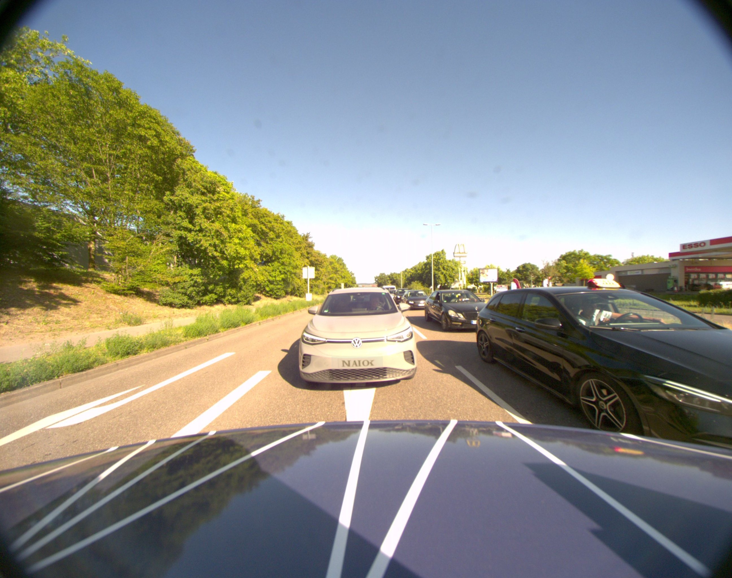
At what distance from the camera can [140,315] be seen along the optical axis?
12.1 m

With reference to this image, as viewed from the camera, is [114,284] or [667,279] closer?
[114,284]

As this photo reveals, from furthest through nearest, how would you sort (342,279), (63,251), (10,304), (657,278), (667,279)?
(342,279)
(657,278)
(667,279)
(63,251)
(10,304)

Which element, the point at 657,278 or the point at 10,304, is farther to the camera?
the point at 657,278

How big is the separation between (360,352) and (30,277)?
53.8 feet

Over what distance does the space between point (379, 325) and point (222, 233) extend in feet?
44.2

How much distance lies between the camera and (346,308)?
5040 mm

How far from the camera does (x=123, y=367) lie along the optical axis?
573 cm

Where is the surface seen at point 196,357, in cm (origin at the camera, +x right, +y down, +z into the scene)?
(-472, 180, 708)

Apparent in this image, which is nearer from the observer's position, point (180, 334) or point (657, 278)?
point (180, 334)

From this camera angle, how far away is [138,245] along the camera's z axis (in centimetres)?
1645

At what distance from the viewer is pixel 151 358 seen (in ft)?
21.5

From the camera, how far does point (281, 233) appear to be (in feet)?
101

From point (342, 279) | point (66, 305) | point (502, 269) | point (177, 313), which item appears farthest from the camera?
point (342, 279)

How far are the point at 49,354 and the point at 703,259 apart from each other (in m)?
59.7

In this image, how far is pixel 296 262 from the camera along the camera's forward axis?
103 feet

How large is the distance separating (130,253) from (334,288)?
62645mm

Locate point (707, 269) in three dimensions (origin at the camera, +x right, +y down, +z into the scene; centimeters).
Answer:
(4577, -296, 3457)

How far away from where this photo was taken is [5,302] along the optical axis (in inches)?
354

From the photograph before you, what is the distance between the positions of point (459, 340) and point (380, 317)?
14.7ft

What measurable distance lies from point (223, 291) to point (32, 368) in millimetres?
13512

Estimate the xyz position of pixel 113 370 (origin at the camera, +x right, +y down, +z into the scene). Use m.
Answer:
(-5.44, 1.68, 5.50)

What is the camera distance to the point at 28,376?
4266 mm
